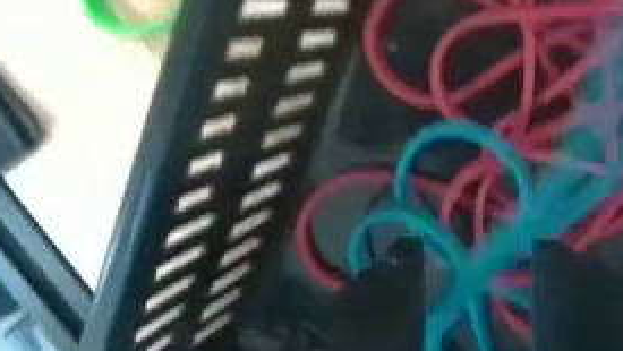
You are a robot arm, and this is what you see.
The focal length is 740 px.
Along the camera's viewing axis, pixel (499, 152) is 0.143 meters out.
In camera coordinates, pixel (243, 100) has a depth of 0.126 meters.
From the viewpoint of this photo, pixel (173, 315) is 0.145 meters away.
Between pixel (513, 141) and pixel (173, 182), the one more in the foreground is pixel (173, 182).
Pixel (374, 159) is at a depth of 0.158 meters.
The range from the camera to pixel (535, 306) is 0.098 meters.
Measured point to point, pixel (535, 306) and pixel (173, 315) are 0.074 meters apart.
